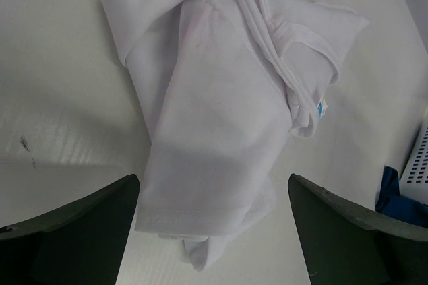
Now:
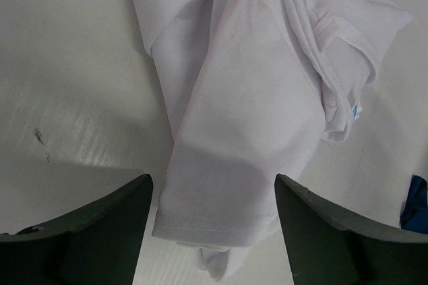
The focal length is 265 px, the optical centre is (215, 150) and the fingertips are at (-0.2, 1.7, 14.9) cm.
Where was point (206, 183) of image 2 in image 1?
[183, 179]
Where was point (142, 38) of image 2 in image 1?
[117, 51]
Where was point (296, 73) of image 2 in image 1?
[260, 77]
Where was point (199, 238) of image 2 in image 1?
[178, 229]
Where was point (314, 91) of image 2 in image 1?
[278, 92]
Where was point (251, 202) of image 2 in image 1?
[226, 194]
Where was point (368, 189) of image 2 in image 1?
[342, 181]
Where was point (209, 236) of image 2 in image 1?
[188, 227]
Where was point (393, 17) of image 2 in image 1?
[351, 21]
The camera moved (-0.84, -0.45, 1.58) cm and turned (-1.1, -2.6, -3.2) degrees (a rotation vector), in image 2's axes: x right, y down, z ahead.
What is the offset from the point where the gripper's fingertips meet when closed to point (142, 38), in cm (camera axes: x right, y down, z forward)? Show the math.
Match in image 1: (117, 51)
Lens distortion: small
Corrected for the turn = (117, 51) rotated by (1.1, 2.6, 3.2) degrees = (136, 42)
Parallax in x = 136 - 142 = -6 px, too small to triangulate
Depth by eye: about 13.9 cm
Right of the camera = (x - centre x) * depth / focal length = (142 - 215) * 13.9 / 265 = -3.8 cm
Down from the camera = (y - centre y) * depth / focal length = (38 - 150) * 13.9 / 265 = -5.9 cm
From the fingertips = (right, down, depth) - fingertips = (-3.8, -5.9, 13.9) - (-0.2, 1.7, 14.9) = (-3.6, -7.6, -1.0) cm
Between the fingers? no
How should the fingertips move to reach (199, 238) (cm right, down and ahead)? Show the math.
Match in image 1: (178, 229)
Lens distortion: small
Corrected for the turn = (178, 229) rotated by (1.1, 2.6, 3.2) degrees = (186, 221)
Parallax in y = 221 - 238 = -17 px
Pixels from centre = 221 - 150 = 71 px
Depth = (focal length * move down - pixels from centre * move ahead) / parallax = (265 * (-0.45) - 71 * 1.58) / (-17) = (-119.25 - 112.18) / (-17) = -231.43 / (-17) = 13.6 cm
Right of the camera = (x - centre x) * depth / focal length = (199 - 215) * 13.6 / 265 = -0.8 cm
Down from the camera = (y - centre y) * depth / focal length = (238 - 150) * 13.6 / 265 = 4.5 cm
From the fingertips = (right, down, depth) - fingertips = (-0.8, 4.5, 13.6) - (-0.2, 1.7, 14.9) = (-0.6, 2.8, -1.3) cm
Between the fingers? maybe
